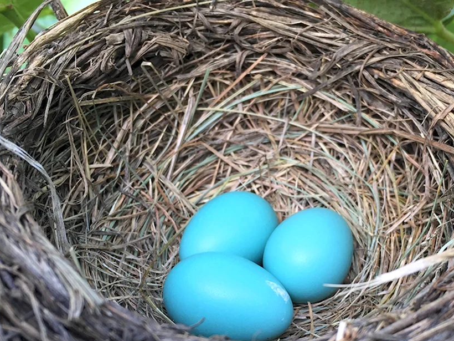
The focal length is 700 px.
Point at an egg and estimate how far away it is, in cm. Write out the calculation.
Position in the image: (227, 298)
Edge pixels: (165, 281), (292, 315)
Size in the image = sqrt((292 - 165)**2 + (315 - 281)**2) = 131 px
Physical size ~ 3.0 cm
Depth = focal length * physical size / size in the image = 700 * 3.0 / 131 = 16.0 cm
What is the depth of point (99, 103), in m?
0.176
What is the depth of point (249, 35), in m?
0.179
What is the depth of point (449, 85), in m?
0.164
